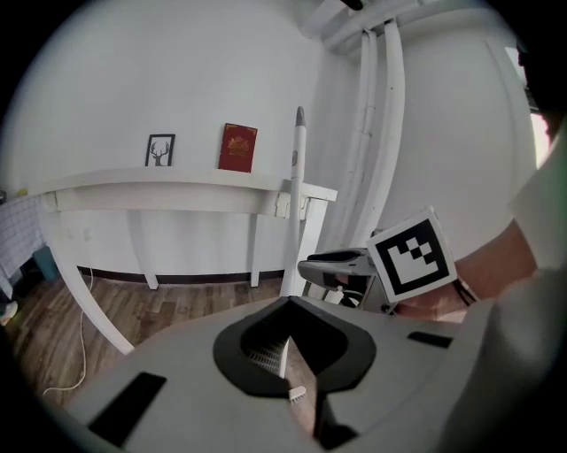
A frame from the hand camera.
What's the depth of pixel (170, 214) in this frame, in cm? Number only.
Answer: 60
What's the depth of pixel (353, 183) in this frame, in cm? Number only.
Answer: 60
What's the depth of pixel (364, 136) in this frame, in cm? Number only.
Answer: 51
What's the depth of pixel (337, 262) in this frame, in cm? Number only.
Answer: 17
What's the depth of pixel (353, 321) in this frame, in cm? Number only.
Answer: 6
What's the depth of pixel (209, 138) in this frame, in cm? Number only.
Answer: 56
